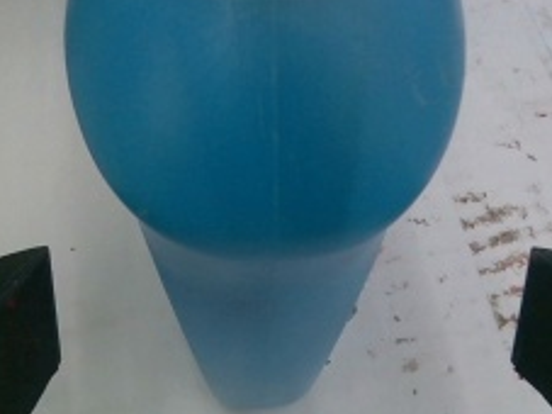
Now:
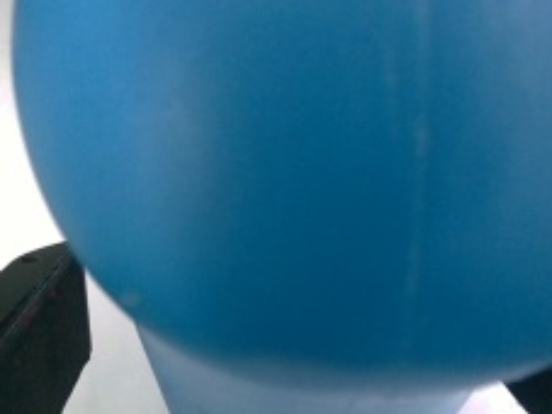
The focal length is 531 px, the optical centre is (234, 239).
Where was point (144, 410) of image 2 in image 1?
[146, 310]
